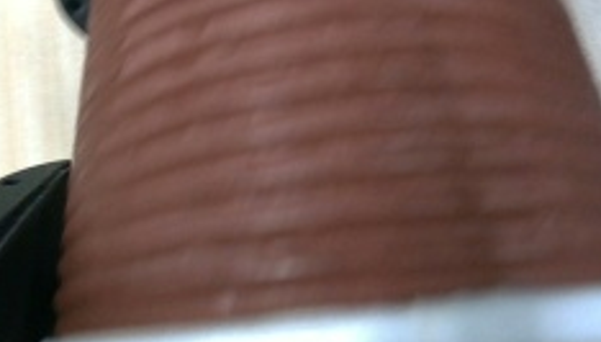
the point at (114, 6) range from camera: 8.0 cm
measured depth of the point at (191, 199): 6.6 cm
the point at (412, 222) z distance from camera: 6.1 cm
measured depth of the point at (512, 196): 6.2 cm
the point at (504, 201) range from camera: 6.2 cm
